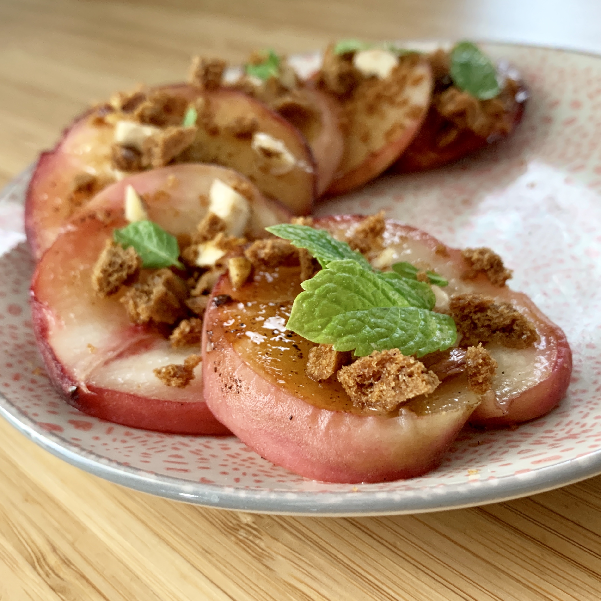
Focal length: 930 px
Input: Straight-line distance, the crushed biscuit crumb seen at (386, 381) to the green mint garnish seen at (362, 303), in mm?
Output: 22
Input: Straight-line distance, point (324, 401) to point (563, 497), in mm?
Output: 63
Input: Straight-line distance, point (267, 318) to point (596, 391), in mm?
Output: 86
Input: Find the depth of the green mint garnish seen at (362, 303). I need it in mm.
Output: 227
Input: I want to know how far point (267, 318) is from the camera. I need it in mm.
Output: 245
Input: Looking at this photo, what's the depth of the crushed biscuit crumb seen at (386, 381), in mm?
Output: 214
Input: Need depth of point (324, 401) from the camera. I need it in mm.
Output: 221
